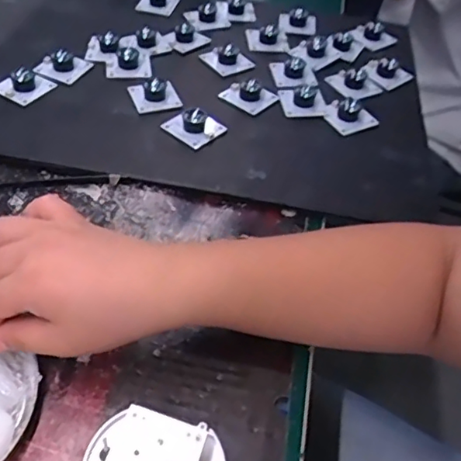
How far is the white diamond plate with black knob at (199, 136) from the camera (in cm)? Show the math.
Edges: (160, 125), (227, 129)
Physical size ≈ 5.9 cm
Apparent size = sqrt((227 - 160)^2 + (129 - 125)^2) = 67 px
Focal length ≈ 550 px
Distance = focal length * physical size / apparent size = 550 * 5.9 / 67 = 48.4 cm
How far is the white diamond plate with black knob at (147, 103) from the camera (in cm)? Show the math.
Edges: (133, 105), (175, 90)
Physical size ≈ 4.1 cm
Apparent size = sqrt((175 - 133)^2 + (105 - 90)^2) = 45 px
Distance = focal length * physical size / apparent size = 550 * 4.1 / 45 = 50.1 cm
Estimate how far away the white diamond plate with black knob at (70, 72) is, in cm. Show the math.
Edges: (33, 71), (94, 64)
Physical size ≈ 6.0 cm
Apparent size = sqrt((94 - 33)^2 + (71 - 64)^2) = 61 px
Distance = focal length * physical size / apparent size = 550 * 6.0 / 61 = 54.1 cm
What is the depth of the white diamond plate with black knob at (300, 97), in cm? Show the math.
Edges: (280, 101), (325, 101)
Physical size ≈ 4.3 cm
Apparent size = 325 - 280 = 45 px
Distance = focal length * physical size / apparent size = 550 * 4.3 / 45 = 52.6 cm
